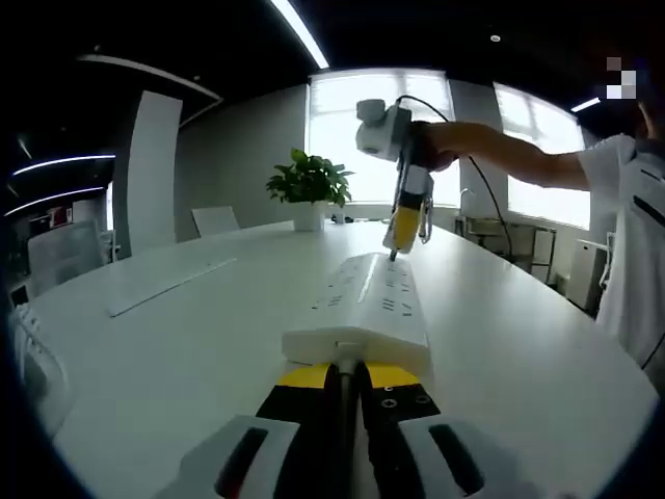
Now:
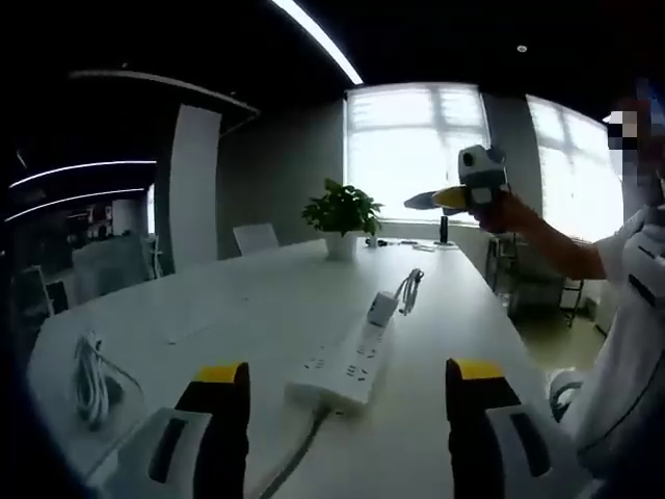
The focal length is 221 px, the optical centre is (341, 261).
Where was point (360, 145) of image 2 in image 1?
[321, 128]
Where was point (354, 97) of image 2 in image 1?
[318, 81]
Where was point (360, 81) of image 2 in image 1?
[325, 65]
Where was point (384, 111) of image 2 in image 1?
[348, 96]
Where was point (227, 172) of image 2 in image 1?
[185, 161]
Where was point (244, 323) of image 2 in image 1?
[207, 284]
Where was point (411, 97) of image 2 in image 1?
[377, 82]
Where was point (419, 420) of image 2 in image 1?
[501, 359]
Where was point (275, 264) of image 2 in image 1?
[239, 239]
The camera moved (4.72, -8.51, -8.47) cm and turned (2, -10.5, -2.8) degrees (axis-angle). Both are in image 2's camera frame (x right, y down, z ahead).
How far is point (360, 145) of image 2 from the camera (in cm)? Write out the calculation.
Match in image 1: (321, 128)
Lens distortion: too large to triangulate
Depth ≈ 254.7 cm
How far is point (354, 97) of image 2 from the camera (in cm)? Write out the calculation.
Match in image 1: (318, 81)
Lens distortion: too large to triangulate
Depth ≈ 242.1 cm
